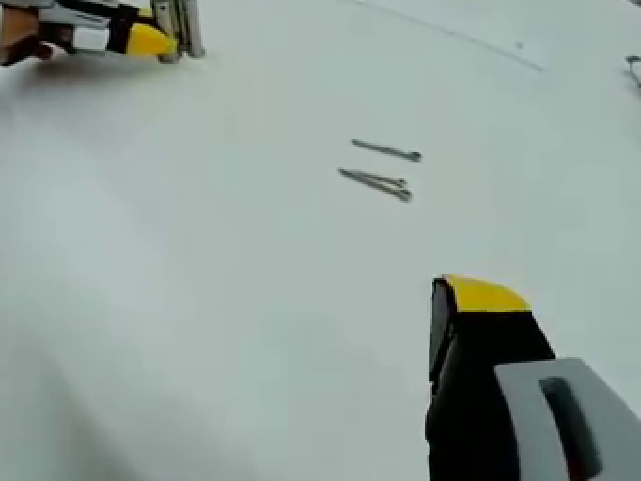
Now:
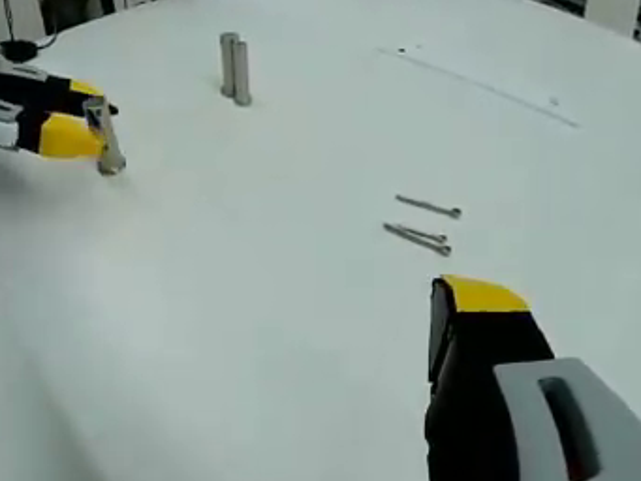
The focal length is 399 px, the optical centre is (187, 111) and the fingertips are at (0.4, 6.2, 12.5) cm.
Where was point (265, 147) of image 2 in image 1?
[220, 99]
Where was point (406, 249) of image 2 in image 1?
[364, 194]
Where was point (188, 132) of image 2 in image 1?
[144, 89]
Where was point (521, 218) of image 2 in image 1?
[486, 163]
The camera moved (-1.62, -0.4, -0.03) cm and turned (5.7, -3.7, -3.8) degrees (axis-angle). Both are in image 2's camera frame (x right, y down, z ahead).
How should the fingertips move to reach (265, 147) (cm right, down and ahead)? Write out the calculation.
Same point in image 1: (220, 99)
Lens distortion: small
Corrected for the turn = (220, 99) rotated by (-5.7, 3.7, 3.8) degrees = (246, 142)
Disparity in x = 246 - 265 = -19 px
Pixels from centre = 246 - 187 = 59 px
Depth = (focal length * move right - pixels from centre * move ahead) / disparity = (399 * (-1.62) - 59 * (-0.03)) / (-19) = (-646.38 - (-1.77)) / (-19) = -644.61 / (-19) = 33.9 cm
Right of the camera = (x - centre x) * depth / focal length = (265 - 187) * 33.9 / 399 = 6.6 cm
Down from the camera = (y - centre y) * depth / focal length = (147 - 111) * 33.9 / 399 = 3.1 cm
Offset = (right, down, depth) - fingertips = (6.6, 3.1, 33.9) - (0.4, 6.2, 12.5) = (6.2, -3.1, 21.4) cm
Between the fingers? no
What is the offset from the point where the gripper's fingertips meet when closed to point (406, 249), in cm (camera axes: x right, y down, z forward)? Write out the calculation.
Same point in image 1: (364, 194)
Lens distortion: too large to triangulate
Estimated depth: about 21.8 cm
Right of the camera: about 14.1 cm
Down from the camera: about 8.9 cm
Offset = (right, down, depth) - fingertips = (14.1, 8.9, 21.8) - (0.4, 6.2, 12.5) = (13.7, 2.7, 9.3) cm
Between the fingers? no
